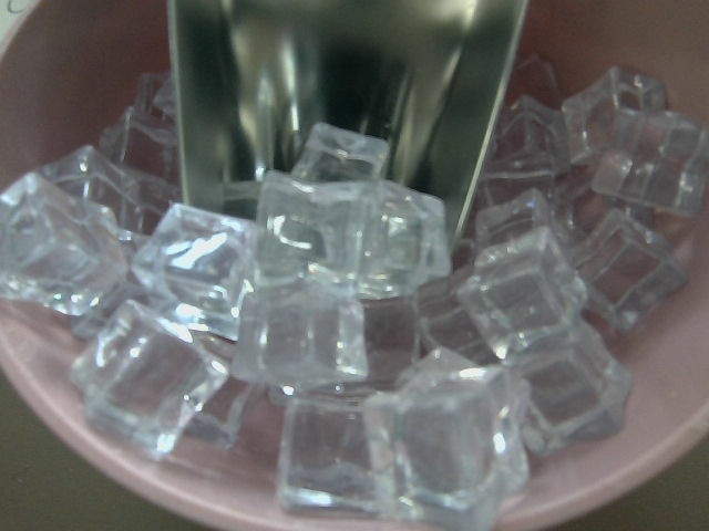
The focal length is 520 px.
Prompt: From where the camera is, is the point at x=548, y=139 the more distant one compared to the point at x=252, y=217?
Response: Yes

Prompt: Report the depth value at the point at x=260, y=492. Answer in cm. A rough figure will do. Digits only.
Response: 10

Prompt: Is the point at x=633, y=358 less than 9.7 cm away from where the picture was taken?
Response: No

Prompt: How far is the point at x=260, y=492 away from the point at x=252, y=217? Answer in cm. A rough figure will do. Digits only.
Response: 7

